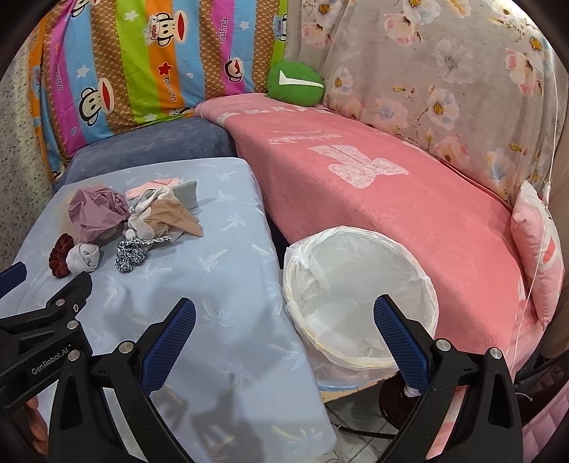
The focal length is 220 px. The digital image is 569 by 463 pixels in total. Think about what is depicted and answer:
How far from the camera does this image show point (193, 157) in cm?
74.8

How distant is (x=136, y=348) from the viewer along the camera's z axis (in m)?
0.062

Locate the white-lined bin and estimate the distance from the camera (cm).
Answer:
(359, 296), 46.2 cm

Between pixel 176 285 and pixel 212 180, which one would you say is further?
pixel 212 180

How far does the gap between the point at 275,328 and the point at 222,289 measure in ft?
0.289

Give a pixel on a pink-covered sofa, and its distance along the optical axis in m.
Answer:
(391, 189), 0.472 m

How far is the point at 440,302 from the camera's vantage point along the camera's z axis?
30.7cm

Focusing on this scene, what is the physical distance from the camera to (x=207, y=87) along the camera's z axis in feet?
2.940

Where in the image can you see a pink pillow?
(537,249)

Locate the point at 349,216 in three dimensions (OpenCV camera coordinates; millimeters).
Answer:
(128, -47, 436)

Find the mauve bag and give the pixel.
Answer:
(96, 210)

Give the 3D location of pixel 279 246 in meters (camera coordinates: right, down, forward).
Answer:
(-0.020, 0.021, 0.667)

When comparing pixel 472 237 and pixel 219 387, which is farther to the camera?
pixel 472 237

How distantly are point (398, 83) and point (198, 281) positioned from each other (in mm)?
1072

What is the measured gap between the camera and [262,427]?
164 mm

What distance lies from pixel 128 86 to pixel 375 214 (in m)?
1.105

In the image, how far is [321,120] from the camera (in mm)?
862

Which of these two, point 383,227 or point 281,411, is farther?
point 383,227

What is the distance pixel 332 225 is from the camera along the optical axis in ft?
1.555

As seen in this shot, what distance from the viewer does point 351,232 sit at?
382mm

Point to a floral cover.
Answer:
(445, 82)

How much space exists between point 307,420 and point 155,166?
0.646 m
